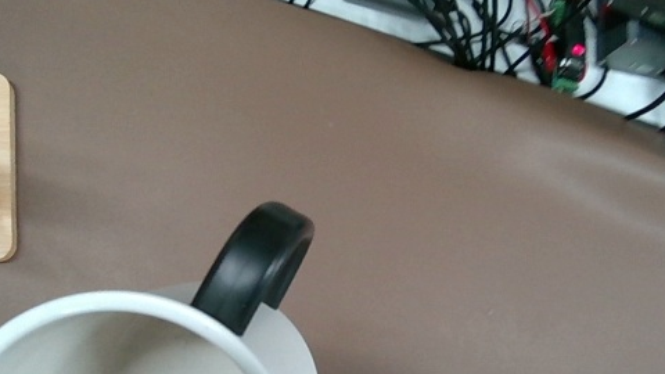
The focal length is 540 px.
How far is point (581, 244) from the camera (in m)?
0.55
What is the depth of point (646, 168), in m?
0.58
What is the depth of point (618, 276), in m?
0.56
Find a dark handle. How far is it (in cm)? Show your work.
Location: (254, 269)
Edge pixels: (223, 323), (289, 208)
Size in the image = √((289 − 223)² + (323 − 208)²) = 133 px
Actual size ≈ 3.8 cm
Depth = focal length × actual size / size in the image = 540 × 3.8 / 133 = 15.4 cm
